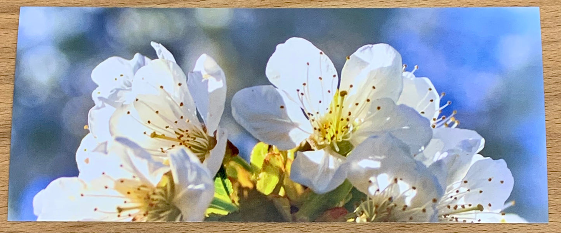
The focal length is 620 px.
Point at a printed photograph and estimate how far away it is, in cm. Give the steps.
Pixel: (278, 116)
Edge pixels: (12, 121), (542, 116)
Apparent size = sqrt((542 - 12)**2 + (121 - 116)**2) = 530 px
Real size ~ 20.8 cm
Depth = focal length * real size / apparent size = 620 * 20.8 / 530 = 24.3 cm
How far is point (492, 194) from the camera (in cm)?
24.3
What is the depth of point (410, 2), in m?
0.255
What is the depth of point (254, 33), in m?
0.251
